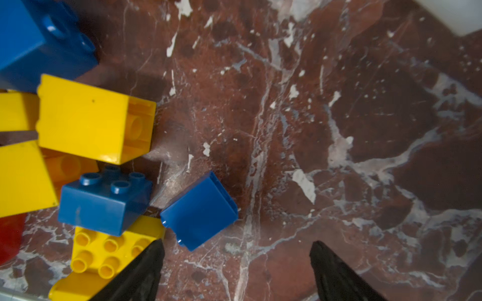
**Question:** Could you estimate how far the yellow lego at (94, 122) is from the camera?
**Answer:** Approx. 81mm.

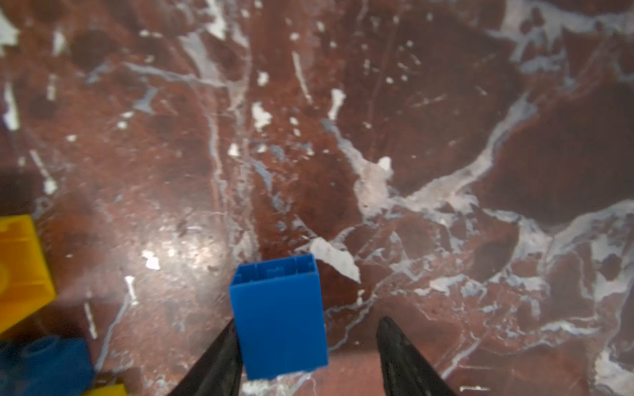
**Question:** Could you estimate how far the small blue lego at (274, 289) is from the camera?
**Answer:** Approx. 78mm.

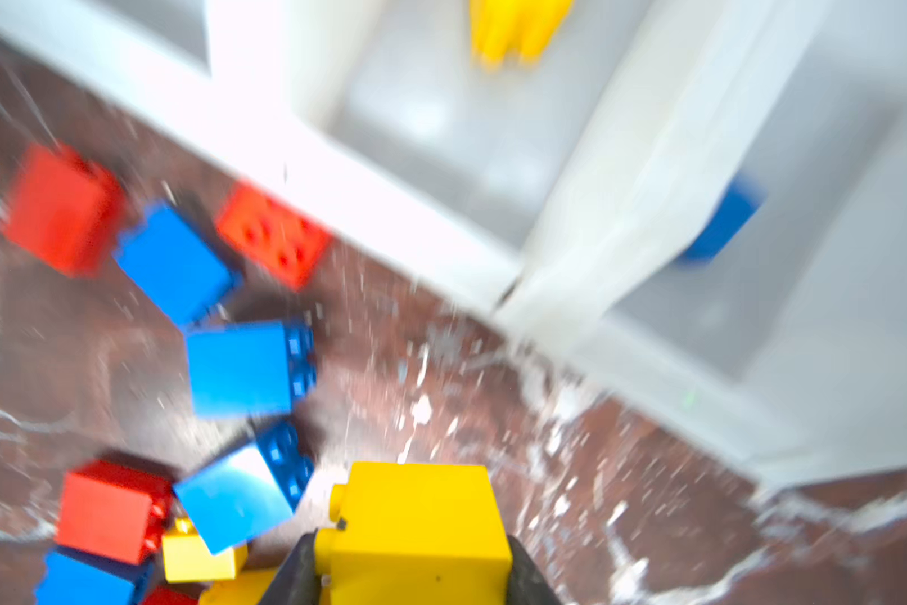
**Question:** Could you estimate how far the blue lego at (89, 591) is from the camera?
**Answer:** Approx. 172mm.

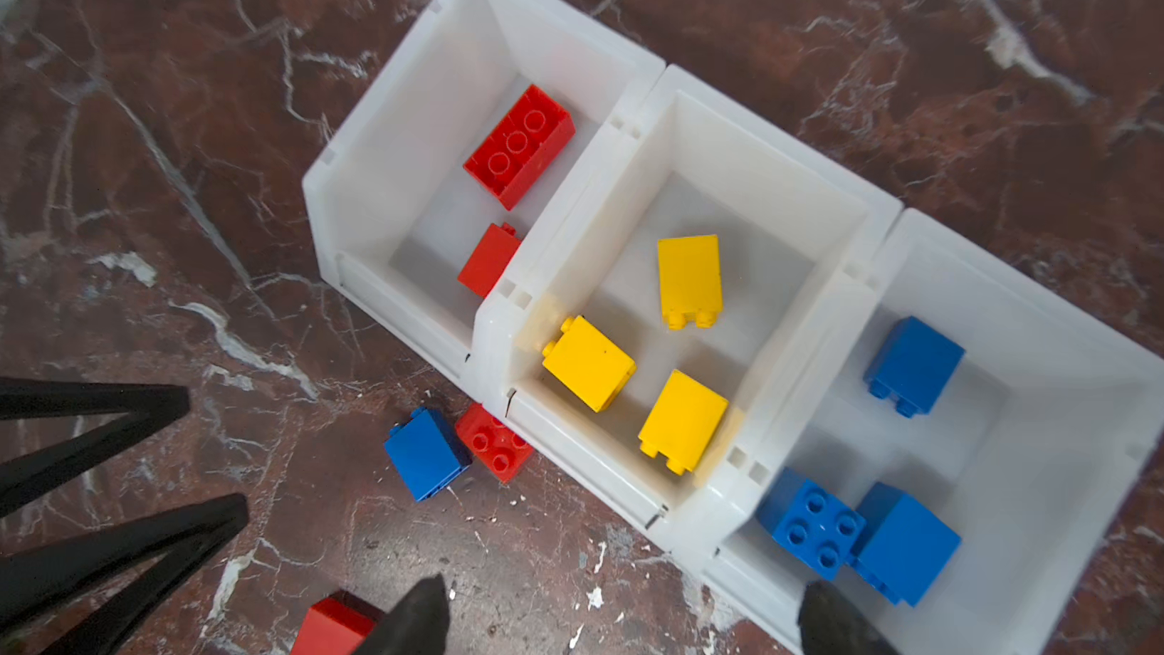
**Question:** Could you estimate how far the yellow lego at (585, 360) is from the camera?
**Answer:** Approx. 253mm.

